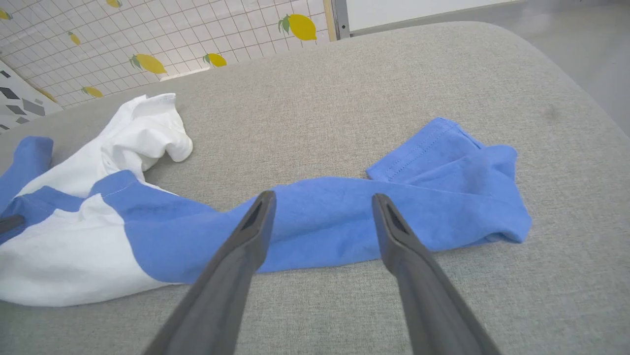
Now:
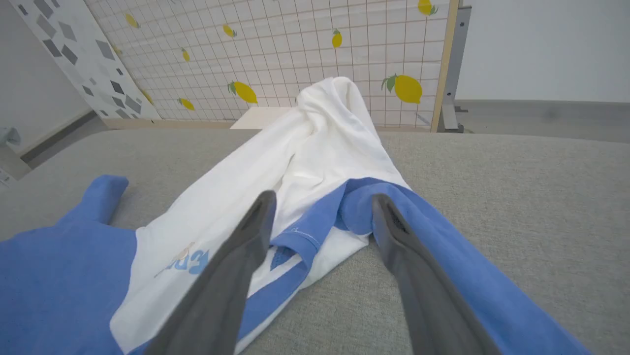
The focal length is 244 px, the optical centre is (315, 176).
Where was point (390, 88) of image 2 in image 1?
[287, 30]
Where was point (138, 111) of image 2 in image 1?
[42, 114]
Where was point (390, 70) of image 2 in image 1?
[281, 11]
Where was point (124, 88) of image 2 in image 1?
[18, 92]
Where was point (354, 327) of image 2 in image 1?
[237, 159]
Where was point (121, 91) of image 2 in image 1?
[15, 97]
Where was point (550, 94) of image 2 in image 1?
[422, 10]
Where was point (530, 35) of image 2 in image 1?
out of view
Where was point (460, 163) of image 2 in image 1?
[310, 59]
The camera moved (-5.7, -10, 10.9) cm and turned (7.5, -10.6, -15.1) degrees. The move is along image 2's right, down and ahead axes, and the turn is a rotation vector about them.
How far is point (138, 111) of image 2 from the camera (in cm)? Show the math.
Match in image 1: (42, 114)
Lens distortion: too large to triangulate
Depth by eye ~ 125.5 cm
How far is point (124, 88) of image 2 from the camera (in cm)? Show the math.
Match in image 1: (18, 92)
Lens distortion: too large to triangulate
Depth by eye ~ 115.9 cm
